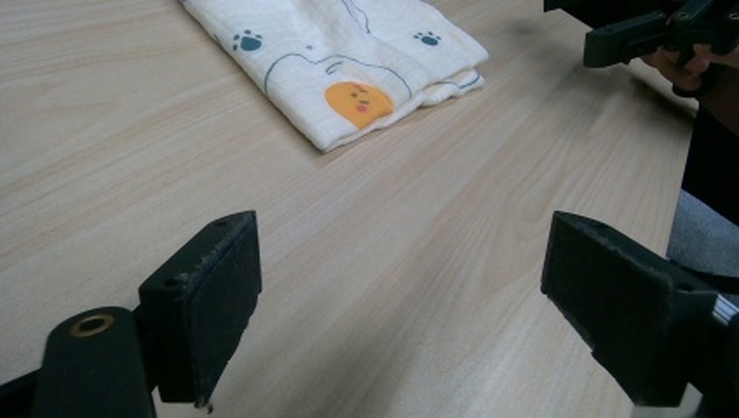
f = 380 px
The surface at (x=150, y=112) sits 16.4 cm from the camera.
From the lens, the surface at (x=187, y=340) is about 6.4 cm away.
In camera coordinates, the surface at (x=211, y=288) has a depth of 7.0 cm.
Between the surface at (x=570, y=385) and the surface at (x=467, y=96), the one that comes first in depth is the surface at (x=570, y=385).
The surface at (x=635, y=21) lies at roughly 22.4 cm from the camera.
